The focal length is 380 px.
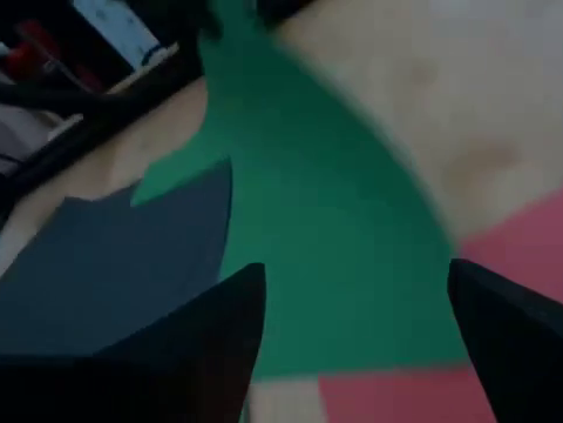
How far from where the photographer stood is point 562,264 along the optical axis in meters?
0.156

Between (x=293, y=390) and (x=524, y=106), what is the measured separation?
0.207 metres

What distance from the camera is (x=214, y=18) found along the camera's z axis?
8.56 inches

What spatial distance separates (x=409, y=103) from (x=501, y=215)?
11.5 centimetres

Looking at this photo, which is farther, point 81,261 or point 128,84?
point 128,84

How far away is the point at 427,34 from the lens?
0.300 m

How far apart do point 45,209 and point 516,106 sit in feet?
1.749

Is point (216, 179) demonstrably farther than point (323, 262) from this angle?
Yes

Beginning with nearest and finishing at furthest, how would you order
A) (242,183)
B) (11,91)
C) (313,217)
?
(313,217) < (242,183) < (11,91)

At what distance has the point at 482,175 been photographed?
202 mm

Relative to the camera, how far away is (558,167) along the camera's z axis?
181 millimetres

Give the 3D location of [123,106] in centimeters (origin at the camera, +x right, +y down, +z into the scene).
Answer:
(-20.4, -13.7, 51.6)

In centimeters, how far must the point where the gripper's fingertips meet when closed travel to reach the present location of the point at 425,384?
8.7

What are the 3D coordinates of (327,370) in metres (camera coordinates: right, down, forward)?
(0.023, 0.079, 0.187)

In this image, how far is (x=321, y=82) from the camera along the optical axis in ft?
1.114

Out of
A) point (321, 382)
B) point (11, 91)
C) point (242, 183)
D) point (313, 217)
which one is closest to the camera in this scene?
point (321, 382)

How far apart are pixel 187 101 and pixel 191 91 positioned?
0.068 ft

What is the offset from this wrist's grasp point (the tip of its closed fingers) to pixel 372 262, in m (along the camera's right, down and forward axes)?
(0.030, 0.010, 0.101)

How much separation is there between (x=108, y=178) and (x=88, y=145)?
0.378 ft

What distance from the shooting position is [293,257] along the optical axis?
0.242 metres

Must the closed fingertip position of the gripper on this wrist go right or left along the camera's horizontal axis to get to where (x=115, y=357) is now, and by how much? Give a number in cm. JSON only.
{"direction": "left", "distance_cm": 4.5}

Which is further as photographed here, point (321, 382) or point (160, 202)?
point (160, 202)

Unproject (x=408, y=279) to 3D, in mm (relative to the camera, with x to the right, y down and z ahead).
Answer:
(66, 35, 192)

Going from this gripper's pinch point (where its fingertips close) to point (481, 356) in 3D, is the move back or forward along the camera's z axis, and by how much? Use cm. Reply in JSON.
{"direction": "back", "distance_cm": 2.5}

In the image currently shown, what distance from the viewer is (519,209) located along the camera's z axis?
0.180 meters

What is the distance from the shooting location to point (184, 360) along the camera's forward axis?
0.058 m
